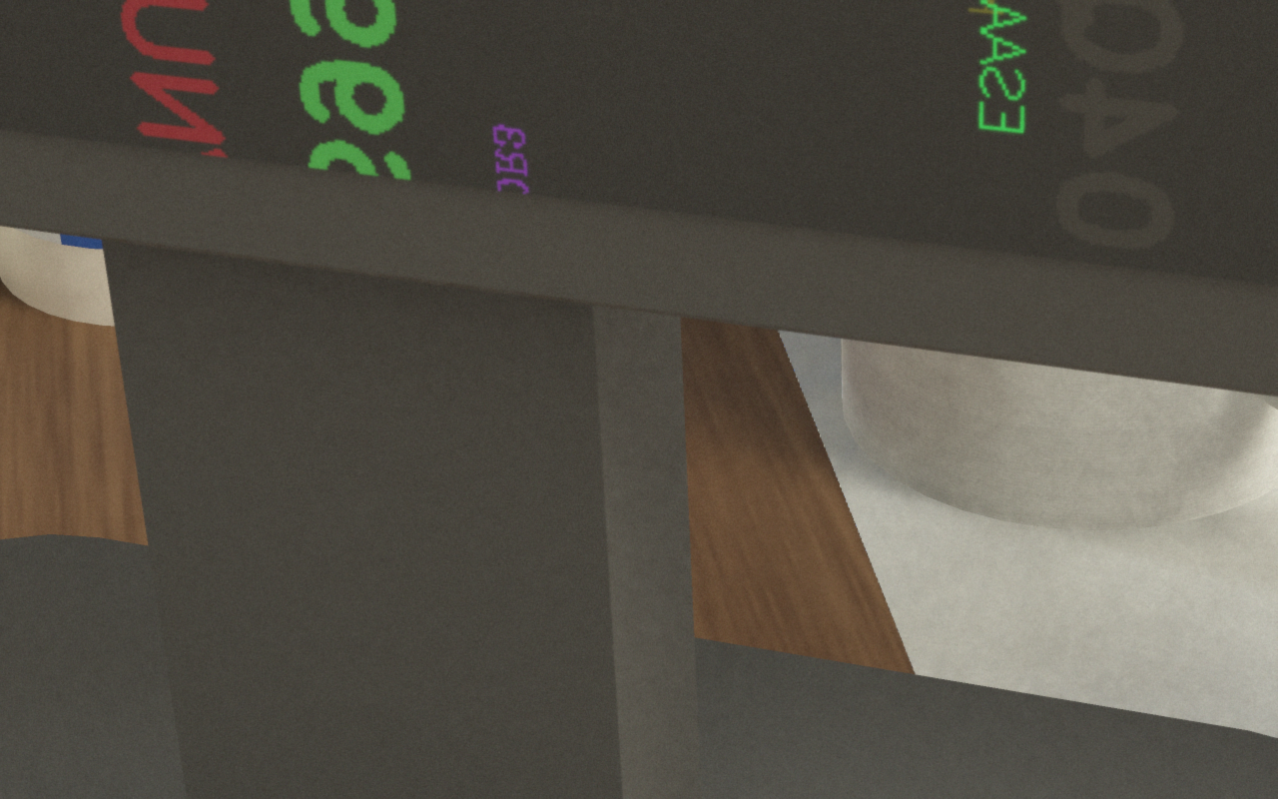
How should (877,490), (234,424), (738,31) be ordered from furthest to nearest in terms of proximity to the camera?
1. (877,490)
2. (234,424)
3. (738,31)

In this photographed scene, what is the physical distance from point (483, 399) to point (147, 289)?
0.126ft

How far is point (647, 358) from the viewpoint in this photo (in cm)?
32.1

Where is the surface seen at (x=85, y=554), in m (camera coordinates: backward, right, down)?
(-0.445, -0.081, 0.023)

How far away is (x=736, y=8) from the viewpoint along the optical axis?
0.882 ft

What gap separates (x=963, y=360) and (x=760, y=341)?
6.7 centimetres

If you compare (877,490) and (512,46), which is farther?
(877,490)

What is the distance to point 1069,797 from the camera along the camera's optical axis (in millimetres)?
386

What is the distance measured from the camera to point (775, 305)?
0.931ft

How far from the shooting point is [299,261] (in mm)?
300

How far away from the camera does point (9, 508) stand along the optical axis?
476 mm

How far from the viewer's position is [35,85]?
30.0 centimetres

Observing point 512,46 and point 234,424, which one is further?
point 234,424

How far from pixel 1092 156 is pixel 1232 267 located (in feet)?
0.051

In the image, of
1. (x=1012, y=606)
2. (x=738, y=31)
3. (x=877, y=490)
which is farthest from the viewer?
(x=877, y=490)

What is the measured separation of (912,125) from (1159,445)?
7.50 inches

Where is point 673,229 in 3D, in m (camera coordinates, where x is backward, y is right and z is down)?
(-0.283, 0.003, -0.016)

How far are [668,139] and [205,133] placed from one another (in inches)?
1.89

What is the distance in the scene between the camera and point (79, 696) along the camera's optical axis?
41.5 cm

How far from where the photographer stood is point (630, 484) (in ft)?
1.055

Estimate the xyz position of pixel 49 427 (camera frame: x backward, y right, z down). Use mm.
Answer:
(-497, -96, 5)

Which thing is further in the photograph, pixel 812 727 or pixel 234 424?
pixel 812 727

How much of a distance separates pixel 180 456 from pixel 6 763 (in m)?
0.089
